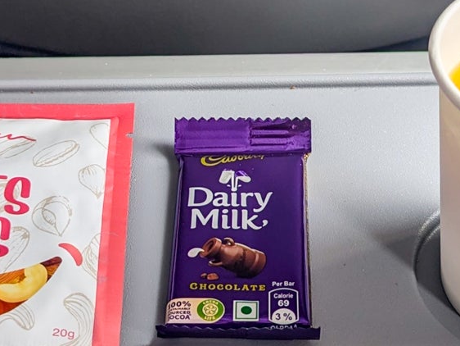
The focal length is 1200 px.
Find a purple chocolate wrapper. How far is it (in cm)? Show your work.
Pixel: (241, 231)
Opposite edges: (236, 336), (245, 118)
Apparent size = sqrt((245 - 236)^2 + (336 - 118)^2) = 218 px
Physical size ≈ 6.8 cm
Depth = focal length * physical size / apparent size = 1200 * 6.8 / 218 = 37.4 cm
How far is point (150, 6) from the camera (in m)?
0.487
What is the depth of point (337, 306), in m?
0.363
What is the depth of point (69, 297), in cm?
35.8
